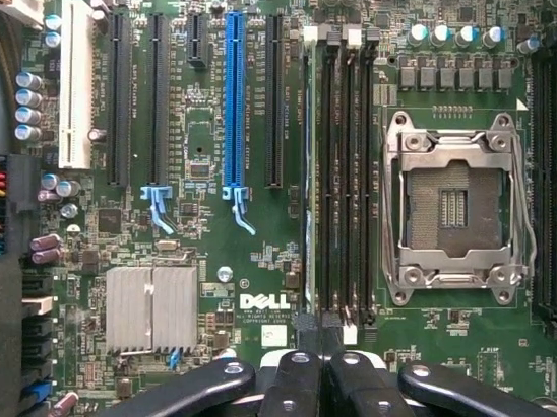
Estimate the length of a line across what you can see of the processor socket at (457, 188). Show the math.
Physical span ≈ 8.5 cm
Edges: (457, 130), (457, 288)
Apparent span = 288 − 130 = 158 px
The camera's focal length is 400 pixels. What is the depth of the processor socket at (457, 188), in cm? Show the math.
Distance = focal length × physical span / apparent span = 400 × 8.5 / 158 = 21.5 cm
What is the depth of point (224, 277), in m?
0.214
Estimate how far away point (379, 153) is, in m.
0.216
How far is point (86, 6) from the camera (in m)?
0.205
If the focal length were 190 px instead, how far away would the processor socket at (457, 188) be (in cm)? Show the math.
Distance = focal length × physical span / apparent span = 190 × 8.5 / 158 = 10.2 cm
